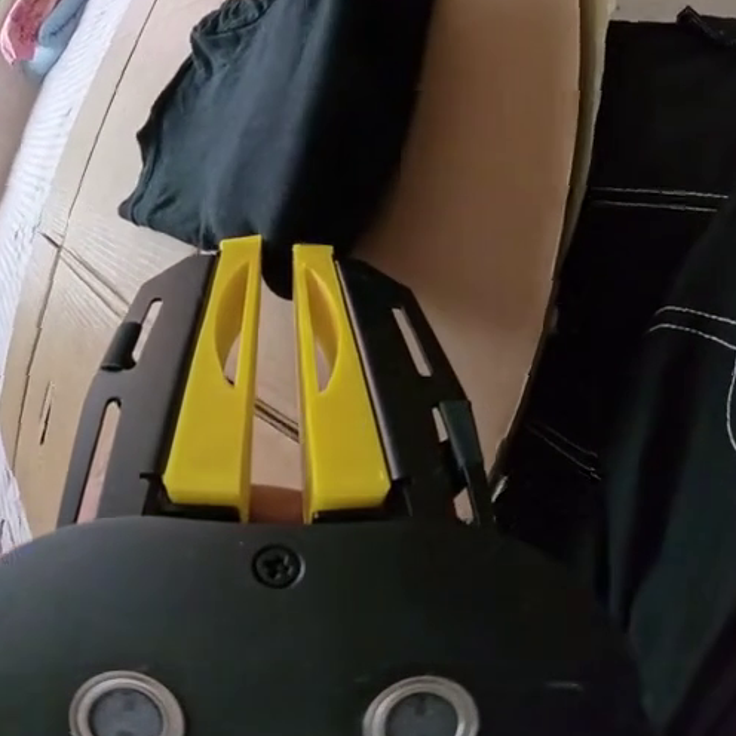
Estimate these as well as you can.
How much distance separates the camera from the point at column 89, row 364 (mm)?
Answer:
534 mm
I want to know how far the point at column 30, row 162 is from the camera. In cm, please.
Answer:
130.8 cm
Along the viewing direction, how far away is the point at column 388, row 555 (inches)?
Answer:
2.4 in
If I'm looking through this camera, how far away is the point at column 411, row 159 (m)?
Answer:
0.255 m
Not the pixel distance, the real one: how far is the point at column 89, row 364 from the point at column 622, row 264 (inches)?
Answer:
25.3 in
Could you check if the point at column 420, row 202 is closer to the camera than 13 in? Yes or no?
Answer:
yes
